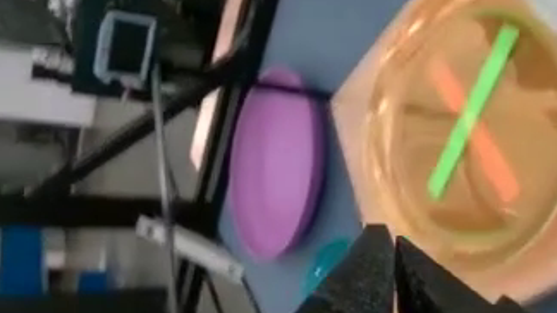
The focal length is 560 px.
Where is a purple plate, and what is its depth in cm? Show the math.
Pixel: (279, 145)
Opposite edges: (267, 258), (285, 94)
Apparent span = √((285 - 267)² + (258 - 94)²) = 165 px
True span ≈ 16.7 cm
Depth = focal length × true span / apparent span = 560 × 16.7 / 165 = 56.7 cm
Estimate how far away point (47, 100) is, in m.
4.190
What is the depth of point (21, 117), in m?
4.150
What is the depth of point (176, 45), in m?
2.753
